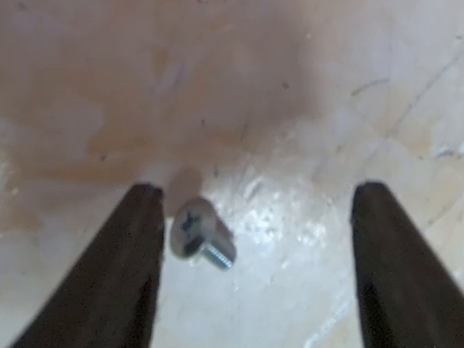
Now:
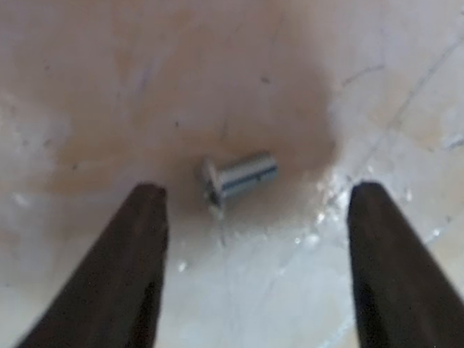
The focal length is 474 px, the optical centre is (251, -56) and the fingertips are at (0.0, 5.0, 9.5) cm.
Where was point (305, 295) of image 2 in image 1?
[300, 289]
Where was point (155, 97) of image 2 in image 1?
[186, 94]
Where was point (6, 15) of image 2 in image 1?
[55, 7]
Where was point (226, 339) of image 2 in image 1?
[225, 331]
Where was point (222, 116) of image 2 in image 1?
[244, 116]
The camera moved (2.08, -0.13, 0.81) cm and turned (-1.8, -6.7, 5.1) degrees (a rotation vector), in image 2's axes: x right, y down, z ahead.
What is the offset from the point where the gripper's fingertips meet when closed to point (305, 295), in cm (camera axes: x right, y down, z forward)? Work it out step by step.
In image 1: (300, 289)
Lens distortion: small
With the camera's turn undone = (300, 289) rotated by (1.8, 6.7, -5.1) degrees = (385, 266)
Parallax in x = 385 - 305 = 80 px
Pixels from centre = 385 - 251 = 134 px
Depth = (focal length * move right - pixels from centre * move ahead) / parallax = (474 * 2.08 - 134 * 0.81) / 80 = (985.92 - 108.54) / 80 = 877.38 / 80 = 11.0 cm
Right of the camera: about 1.2 cm
Down from the camera: about 7.7 cm
From the fingertips = (right, down, depth) - fingertips = (1.2, 7.7, 11.0) - (0.0, 5.0, 9.5) = (1.2, 2.7, 1.5) cm
Between the fingers? no
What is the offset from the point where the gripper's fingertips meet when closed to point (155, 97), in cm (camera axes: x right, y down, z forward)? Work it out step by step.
In image 1: (186, 94)
Lens distortion: small
With the camera's turn undone = (186, 94) rotated by (1.8, 6.7, -5.1) degrees = (255, 79)
Parallax in x = 255 - 155 = 100 px
Pixels from centre = 255 - 251 = 4 px
Depth = (focal length * move right - pixels from centre * move ahead) / parallax = (474 * 2.08 - 4 * 0.81) / 100 = (985.92 - 3.24) / 100 = 982.68 / 100 = 9.8 cm
Right of the camera: about -2.0 cm
Down from the camera: about 3.0 cm
From the fingertips = (right, down, depth) - fingertips = (-2.0, 3.0, 9.8) - (0.0, 5.0, 9.5) = (-2.0, -2.0, 0.3) cm
Between the fingers? maybe
